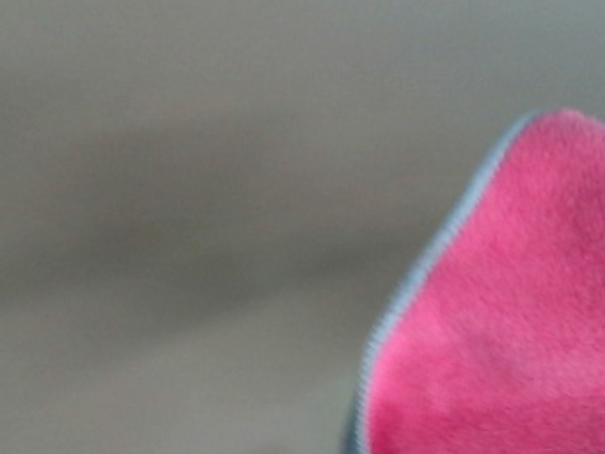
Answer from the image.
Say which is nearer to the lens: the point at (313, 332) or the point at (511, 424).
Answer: The point at (511, 424) is closer to the camera.
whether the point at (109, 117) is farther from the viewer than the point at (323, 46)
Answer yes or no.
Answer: no
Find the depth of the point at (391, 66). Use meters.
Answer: About 0.683 meters from the camera.
